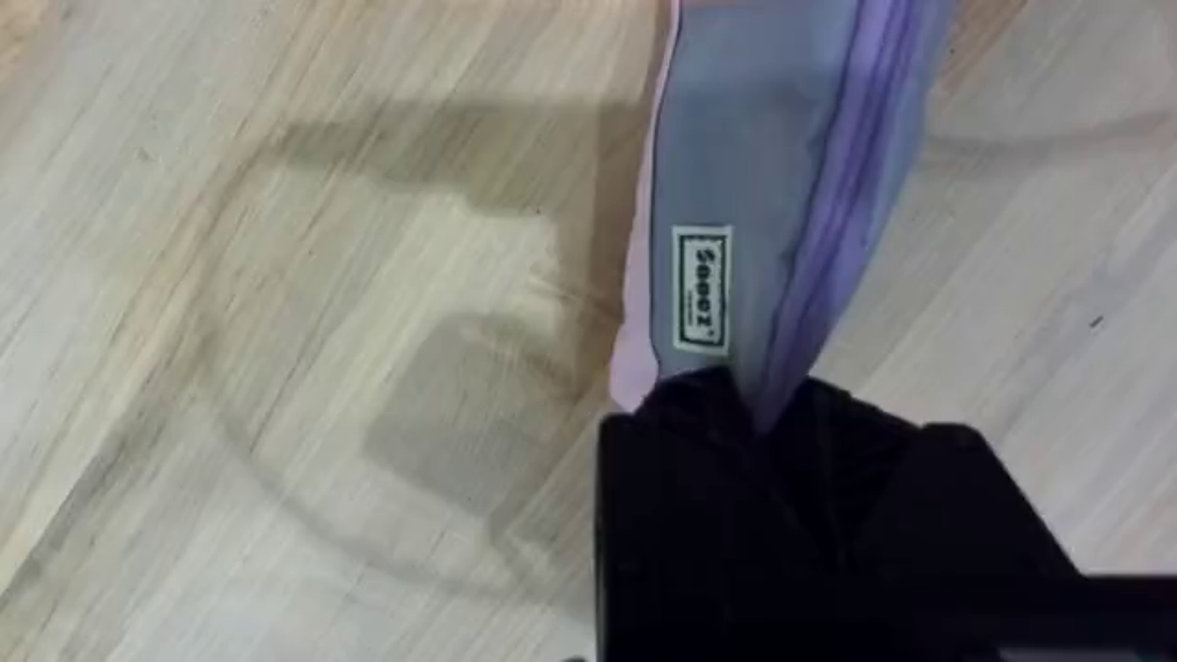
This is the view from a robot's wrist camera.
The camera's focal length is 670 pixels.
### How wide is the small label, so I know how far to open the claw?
0.015 meters

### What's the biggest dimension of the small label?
0.035 meters

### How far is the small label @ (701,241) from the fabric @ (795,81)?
0.047 meters

